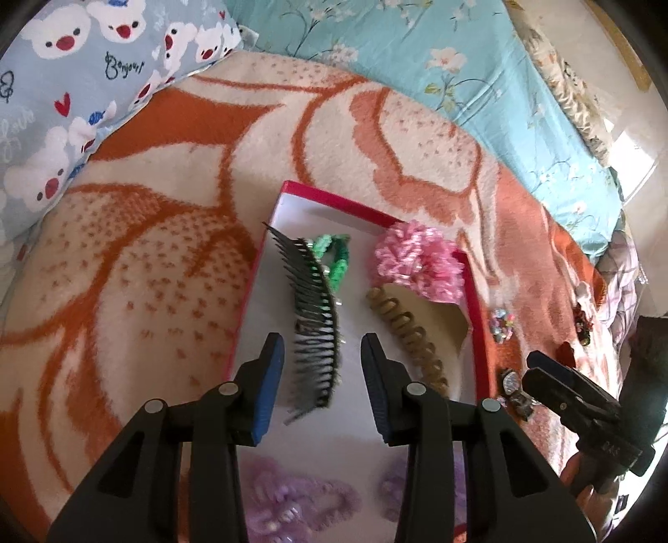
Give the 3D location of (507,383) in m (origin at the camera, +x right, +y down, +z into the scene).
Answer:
(0.232, 0.137, 0.236)

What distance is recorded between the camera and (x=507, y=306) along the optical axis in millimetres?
309

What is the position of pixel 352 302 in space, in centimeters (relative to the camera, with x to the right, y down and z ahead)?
(2.5, 2.3, 20.2)

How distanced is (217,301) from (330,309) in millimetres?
77

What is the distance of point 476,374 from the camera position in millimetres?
194

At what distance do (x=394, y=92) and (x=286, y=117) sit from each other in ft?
0.642

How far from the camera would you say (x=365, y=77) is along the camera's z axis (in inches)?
13.22

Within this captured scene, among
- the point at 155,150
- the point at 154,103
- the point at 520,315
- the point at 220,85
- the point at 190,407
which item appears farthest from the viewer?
the point at 520,315

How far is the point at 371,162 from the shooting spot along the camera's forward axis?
0.974 ft

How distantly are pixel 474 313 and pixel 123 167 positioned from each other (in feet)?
1.237

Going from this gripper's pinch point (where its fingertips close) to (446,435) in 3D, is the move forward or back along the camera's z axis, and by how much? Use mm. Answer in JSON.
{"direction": "back", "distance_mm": 77}

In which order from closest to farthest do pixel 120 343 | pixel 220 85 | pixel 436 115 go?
pixel 120 343, pixel 220 85, pixel 436 115

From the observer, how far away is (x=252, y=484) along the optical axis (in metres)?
0.106

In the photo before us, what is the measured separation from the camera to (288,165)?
0.255 metres

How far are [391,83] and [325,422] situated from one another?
47.5 centimetres

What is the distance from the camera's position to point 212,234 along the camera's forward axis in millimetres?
188

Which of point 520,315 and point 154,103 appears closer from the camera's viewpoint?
point 154,103

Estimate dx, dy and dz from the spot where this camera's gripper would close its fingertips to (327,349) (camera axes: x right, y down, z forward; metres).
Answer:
(0.004, 0.014, 0.028)

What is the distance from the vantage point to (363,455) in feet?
0.467

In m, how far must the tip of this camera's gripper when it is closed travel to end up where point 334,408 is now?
0.062

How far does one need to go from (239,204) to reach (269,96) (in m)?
0.189

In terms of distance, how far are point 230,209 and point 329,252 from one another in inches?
3.63

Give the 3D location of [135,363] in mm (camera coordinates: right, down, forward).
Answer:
(-117, 57, 123)

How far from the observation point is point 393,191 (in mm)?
292

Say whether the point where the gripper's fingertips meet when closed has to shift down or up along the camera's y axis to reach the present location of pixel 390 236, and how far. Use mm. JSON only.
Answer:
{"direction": "up", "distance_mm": 65}
